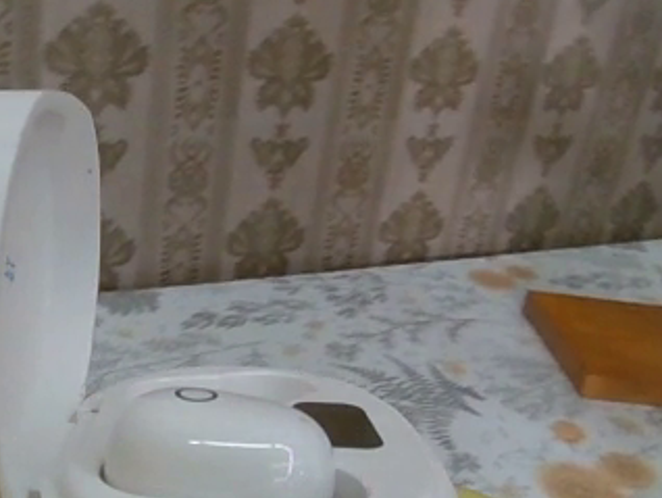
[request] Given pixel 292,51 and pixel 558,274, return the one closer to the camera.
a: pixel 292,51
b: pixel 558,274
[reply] a
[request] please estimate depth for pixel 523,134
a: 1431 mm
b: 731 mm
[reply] b
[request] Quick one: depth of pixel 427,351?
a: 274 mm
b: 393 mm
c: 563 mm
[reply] c
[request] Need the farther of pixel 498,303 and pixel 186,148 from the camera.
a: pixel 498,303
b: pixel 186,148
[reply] a
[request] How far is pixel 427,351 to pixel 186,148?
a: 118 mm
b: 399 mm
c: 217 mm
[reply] c
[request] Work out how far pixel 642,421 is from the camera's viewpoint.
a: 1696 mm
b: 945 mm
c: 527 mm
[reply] c
